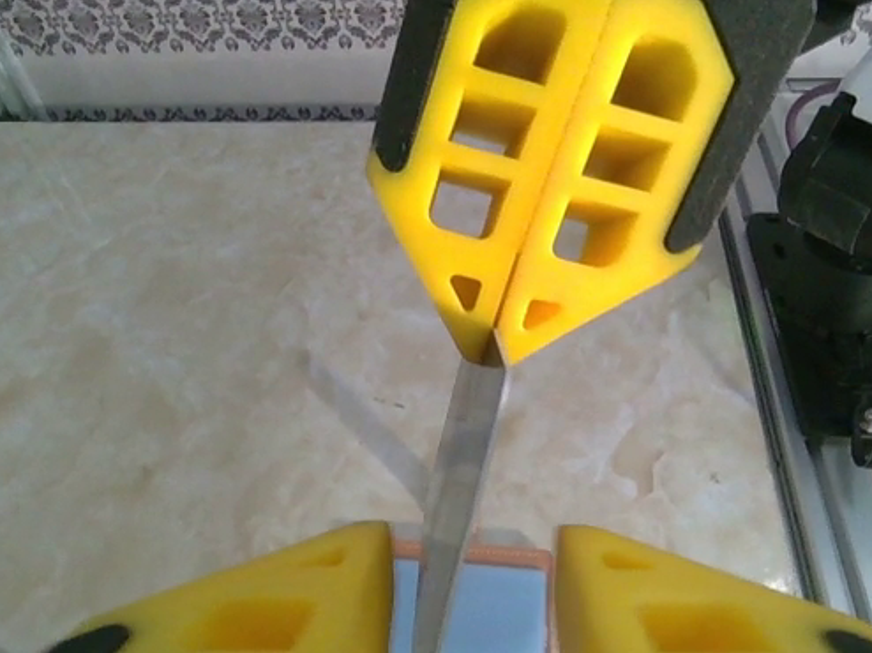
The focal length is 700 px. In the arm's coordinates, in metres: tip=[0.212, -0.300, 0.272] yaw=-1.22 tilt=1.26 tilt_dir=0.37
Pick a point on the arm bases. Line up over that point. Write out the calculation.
Arm bases: pixel (869, 285)
Where the gripper would land: (474, 559)
Error right in the image ≈ 0.215 m
Error up in the image ≈ 0.253 m
Image right, in the arm's axes = (cos(yaw), sin(yaw)) = (cos(-1.22), sin(-1.22)) = (0.344, -0.939)
Image up, in the arm's axes = (-sin(yaw), cos(yaw)) = (0.939, 0.344)
Move = error right * image right + error up * image up = 0.215 * (0.344, -0.939) + 0.253 * (0.939, 0.344) = (0.312, -0.115) m
Target = tip + move = (0.212, -0.300) + (0.312, -0.115) = (0.524, -0.415) m
Distance to move = sqrt(0.312^2 + (-0.115)^2) = 0.333 m
Lined up already (within 0.02 m)? 0.333 >= 0.02, so no
